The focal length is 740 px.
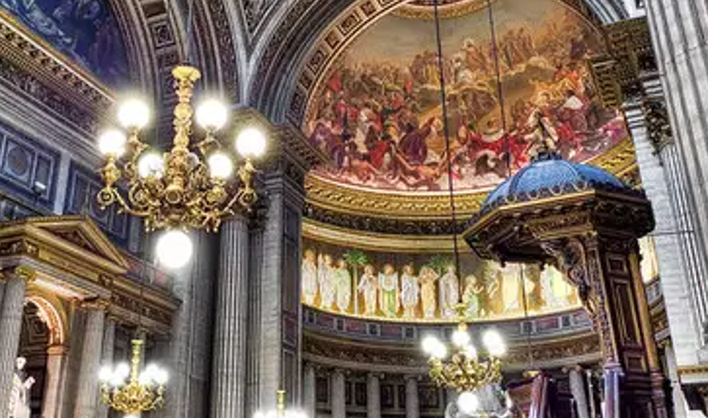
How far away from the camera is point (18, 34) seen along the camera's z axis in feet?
37.3

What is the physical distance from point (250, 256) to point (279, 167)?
192 centimetres

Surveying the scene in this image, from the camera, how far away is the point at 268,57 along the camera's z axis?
50.8ft

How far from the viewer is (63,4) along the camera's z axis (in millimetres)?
13036

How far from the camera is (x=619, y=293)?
9.47 m

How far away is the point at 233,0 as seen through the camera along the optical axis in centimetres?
1514

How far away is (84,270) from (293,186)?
5004 millimetres

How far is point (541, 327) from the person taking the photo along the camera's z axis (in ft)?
64.6

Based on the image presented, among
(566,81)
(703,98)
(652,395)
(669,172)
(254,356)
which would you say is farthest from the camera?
(566,81)

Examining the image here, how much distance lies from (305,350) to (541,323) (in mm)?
6098

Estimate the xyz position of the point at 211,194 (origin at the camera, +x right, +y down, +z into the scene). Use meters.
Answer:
(-1.09, -0.11, 5.61)

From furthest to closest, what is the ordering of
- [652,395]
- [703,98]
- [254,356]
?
1. [254,356]
2. [652,395]
3. [703,98]

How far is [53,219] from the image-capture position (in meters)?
11.0

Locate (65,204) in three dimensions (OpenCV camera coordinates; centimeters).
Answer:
(-499, -8, 1253)

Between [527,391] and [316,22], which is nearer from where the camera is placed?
[527,391]

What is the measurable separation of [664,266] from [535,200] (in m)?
3.40

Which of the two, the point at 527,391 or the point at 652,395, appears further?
the point at 527,391

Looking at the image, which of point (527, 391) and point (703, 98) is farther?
point (527, 391)

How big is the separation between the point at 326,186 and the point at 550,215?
10.9m

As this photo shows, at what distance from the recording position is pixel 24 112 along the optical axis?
11920 millimetres

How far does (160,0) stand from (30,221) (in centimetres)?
589

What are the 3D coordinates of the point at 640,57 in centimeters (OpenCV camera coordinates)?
(442, -236, 1184)

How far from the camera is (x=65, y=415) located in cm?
1158
